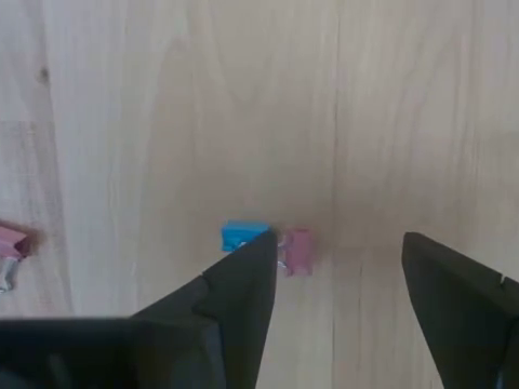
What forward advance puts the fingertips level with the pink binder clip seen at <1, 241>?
Still 0.6 centimetres.
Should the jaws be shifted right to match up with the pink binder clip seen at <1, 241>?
No.
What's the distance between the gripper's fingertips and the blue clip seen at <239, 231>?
3.6 centimetres away.
